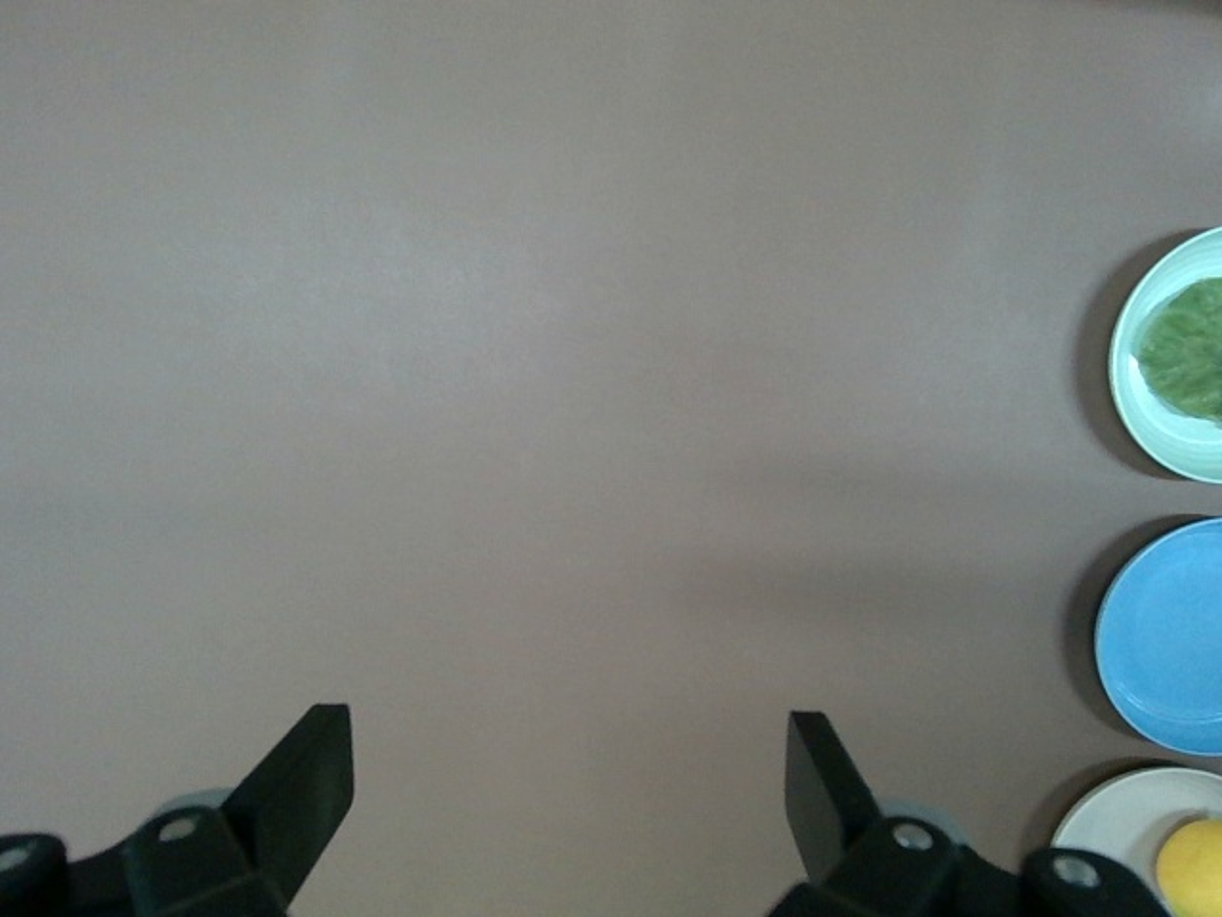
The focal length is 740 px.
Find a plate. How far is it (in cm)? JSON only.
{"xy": [1159, 616], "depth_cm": 60.3}
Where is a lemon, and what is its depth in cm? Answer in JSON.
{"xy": [1190, 858], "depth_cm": 60.8}
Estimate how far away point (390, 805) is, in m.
0.641
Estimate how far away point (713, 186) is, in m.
0.577
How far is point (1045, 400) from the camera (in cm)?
59.3
